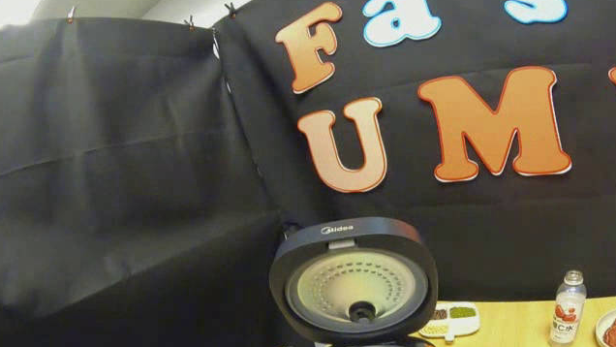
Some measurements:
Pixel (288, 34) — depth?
I'd estimate 104.8 centimeters.
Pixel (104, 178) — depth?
I'd estimate 71.1 centimeters.
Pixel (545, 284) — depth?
I'd estimate 57.5 centimeters.
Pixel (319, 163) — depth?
I'd estimate 105.8 centimeters.
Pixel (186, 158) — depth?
I'd estimate 97.4 centimeters.
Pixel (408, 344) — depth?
I'd estimate 39.3 centimeters.
